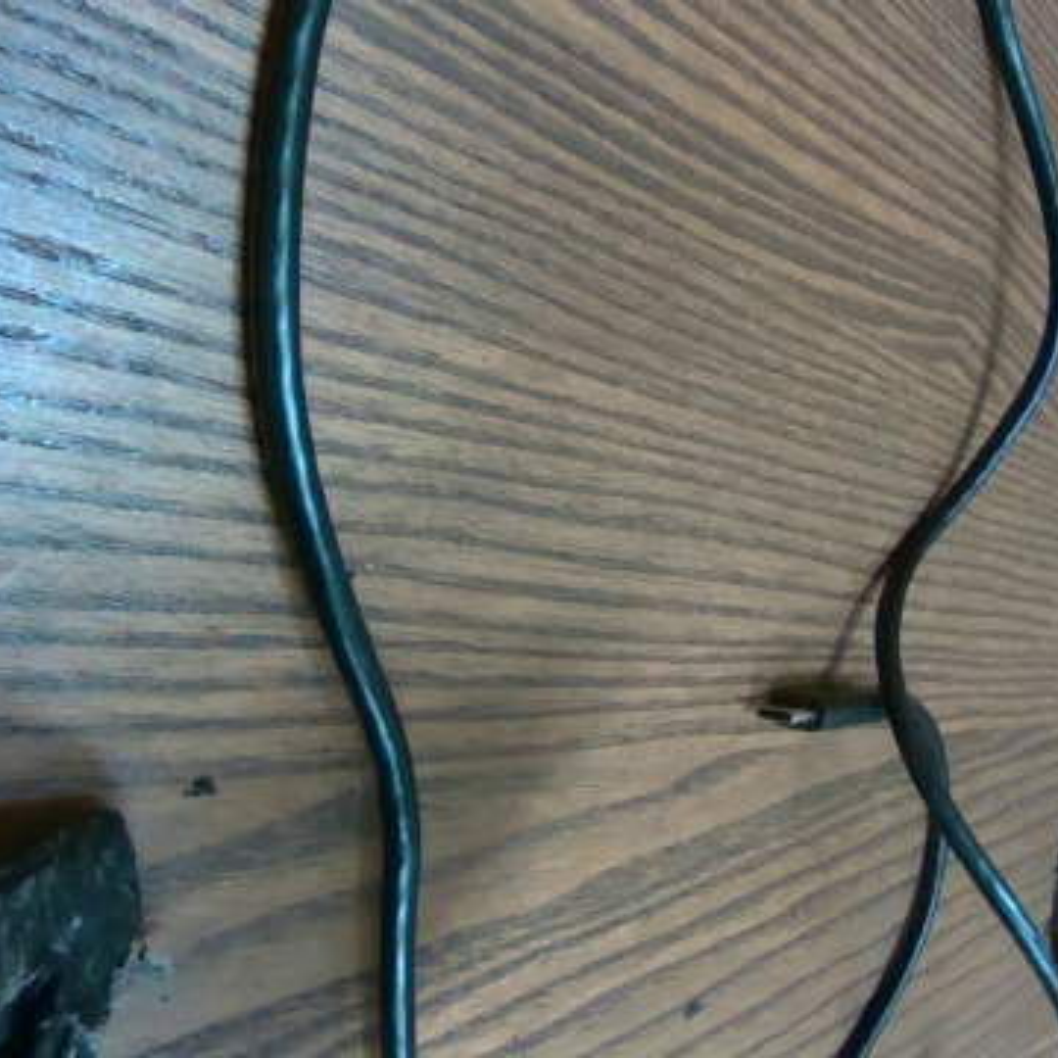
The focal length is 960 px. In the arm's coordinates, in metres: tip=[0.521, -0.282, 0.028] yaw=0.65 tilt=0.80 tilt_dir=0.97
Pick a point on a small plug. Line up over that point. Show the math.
Small plug: pixel (815, 709)
Where the gripper would land: (417, 763)
Gap right in the image ≈ 0.085 m
Gap up in the image ≈ -0.018 m, ignoring height (the point only appears above the landing spot because of the viewpoint)
Image right, in the arm's axes = (cos(yaw), sin(yaw)) = (cos(0.65), sin(0.65)) = (0.796, 0.605)
Image up, in the arm's axes = (-sin(yaw), cos(yaw)) = (-0.605, 0.796)
Move = gap right × image right + gap up × image up = 0.085 × (0.796, 0.605) + (-0.018) × (-0.605, 0.796) = (0.079, 0.037) m
New position = tip + move = (0.521, -0.282) + (0.079, 0.037) = (0.600, -0.245) m
Distance to move = √(0.079² + 0.037²) = 0.087 m
Lined up before moving (within 0.02 m)? 0.087 ≥ 0.02, so no
